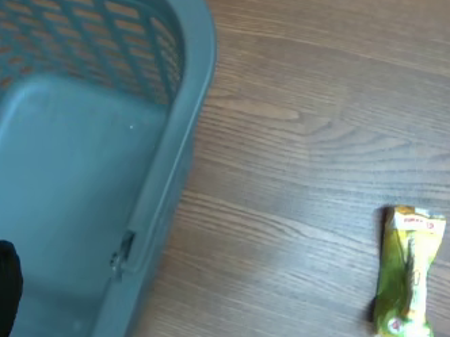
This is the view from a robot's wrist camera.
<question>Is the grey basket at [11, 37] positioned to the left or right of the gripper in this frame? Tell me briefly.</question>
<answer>My answer: left.</answer>
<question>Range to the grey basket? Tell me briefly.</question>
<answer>Its depth is about 42.3 cm.</answer>
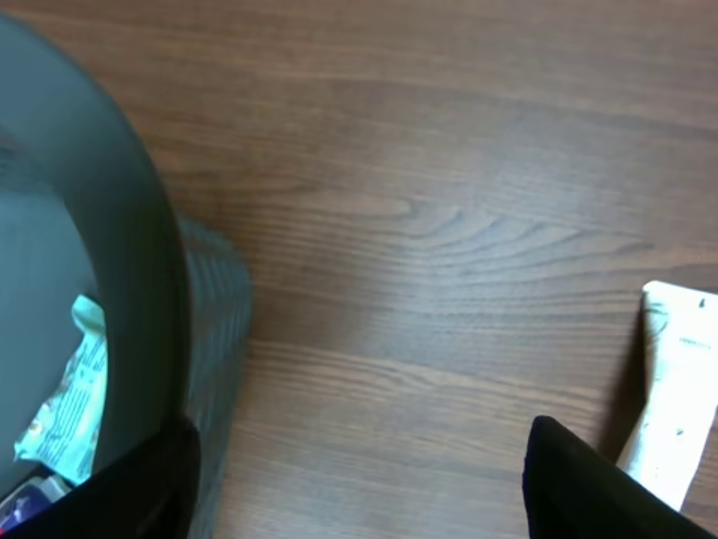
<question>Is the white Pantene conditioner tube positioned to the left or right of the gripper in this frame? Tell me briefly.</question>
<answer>My answer: right.</answer>
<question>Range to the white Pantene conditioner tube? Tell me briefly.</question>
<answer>Its depth is about 34.1 cm.</answer>
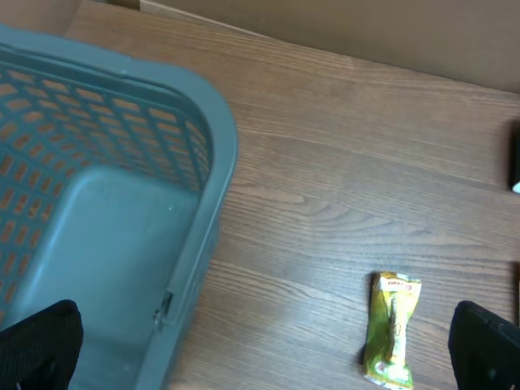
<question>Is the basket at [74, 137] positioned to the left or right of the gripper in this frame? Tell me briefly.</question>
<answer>My answer: left.</answer>
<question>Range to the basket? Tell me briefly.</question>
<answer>Its depth is about 42.3 cm.</answer>
